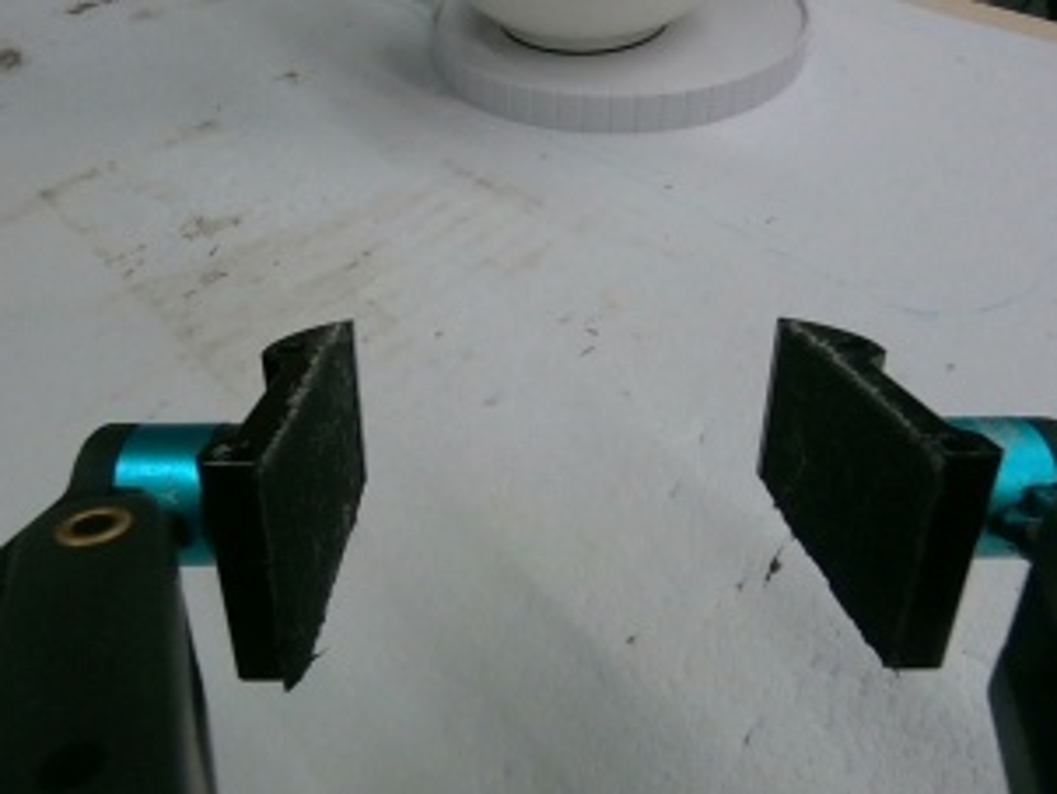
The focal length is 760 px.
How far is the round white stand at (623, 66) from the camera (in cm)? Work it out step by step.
Real size ≈ 15.1 cm
Edges: (435, 66), (799, 66)
Size in the image = 799 - 435 = 364 px
Depth = focal length · real size / size in the image = 760 · 15.1 / 364 = 31.5 cm
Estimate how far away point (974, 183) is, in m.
0.259
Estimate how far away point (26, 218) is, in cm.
28.0
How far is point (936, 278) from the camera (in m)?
0.229
